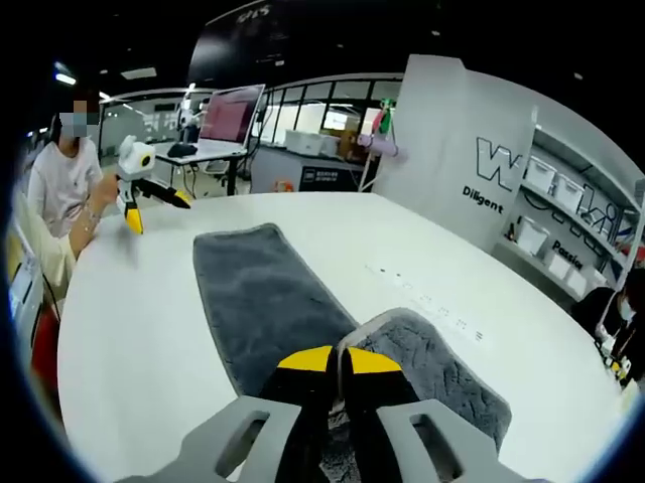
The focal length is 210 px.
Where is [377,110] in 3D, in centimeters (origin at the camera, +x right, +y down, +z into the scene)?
(73.8, -243.9, 304.2)

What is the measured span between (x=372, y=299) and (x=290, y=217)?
1.037 feet

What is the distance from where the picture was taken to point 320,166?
2205 millimetres

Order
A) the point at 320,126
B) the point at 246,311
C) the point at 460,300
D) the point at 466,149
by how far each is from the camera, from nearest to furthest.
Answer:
the point at 246,311, the point at 460,300, the point at 466,149, the point at 320,126

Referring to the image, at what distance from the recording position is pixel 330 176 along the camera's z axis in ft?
7.793

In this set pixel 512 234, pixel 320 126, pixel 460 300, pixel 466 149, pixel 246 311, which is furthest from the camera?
pixel 320 126

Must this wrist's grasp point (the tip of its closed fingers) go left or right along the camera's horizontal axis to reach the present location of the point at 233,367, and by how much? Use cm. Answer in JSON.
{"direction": "left", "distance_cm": 11.1}

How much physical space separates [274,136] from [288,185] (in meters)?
3.978

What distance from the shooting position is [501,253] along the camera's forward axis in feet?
5.957

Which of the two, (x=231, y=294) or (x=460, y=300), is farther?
(x=460, y=300)

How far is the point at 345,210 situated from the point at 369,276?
0.360 m

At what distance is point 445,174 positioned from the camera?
2162mm

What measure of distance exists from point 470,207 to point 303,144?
1996 mm

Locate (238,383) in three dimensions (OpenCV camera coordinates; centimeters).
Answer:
(-9.1, 12.5, 15.7)

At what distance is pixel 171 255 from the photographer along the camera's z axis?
0.291 meters

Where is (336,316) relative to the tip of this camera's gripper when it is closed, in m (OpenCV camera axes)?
(-0.009, 0.028, 0.136)

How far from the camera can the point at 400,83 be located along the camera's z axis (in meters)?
2.582

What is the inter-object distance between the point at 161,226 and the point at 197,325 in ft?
0.977

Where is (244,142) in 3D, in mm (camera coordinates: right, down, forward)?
(-298, -360, 592)

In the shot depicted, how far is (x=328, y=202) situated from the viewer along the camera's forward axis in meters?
0.731

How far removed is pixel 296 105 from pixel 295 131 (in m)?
3.243

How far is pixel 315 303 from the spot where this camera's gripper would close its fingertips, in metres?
0.151

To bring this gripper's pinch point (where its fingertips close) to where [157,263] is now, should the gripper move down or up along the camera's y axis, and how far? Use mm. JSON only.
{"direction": "up", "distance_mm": 35}

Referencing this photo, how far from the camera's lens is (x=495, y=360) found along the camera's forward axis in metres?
0.242

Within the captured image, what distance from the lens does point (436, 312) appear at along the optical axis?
0.332 m

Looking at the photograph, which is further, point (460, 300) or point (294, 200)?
point (294, 200)
